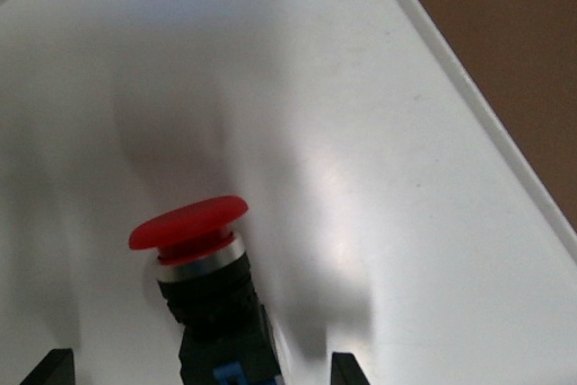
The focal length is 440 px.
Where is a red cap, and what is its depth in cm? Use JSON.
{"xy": [189, 233], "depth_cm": 12.9}
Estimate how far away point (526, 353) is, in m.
0.163
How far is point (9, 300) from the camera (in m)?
0.169
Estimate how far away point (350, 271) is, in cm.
16.3
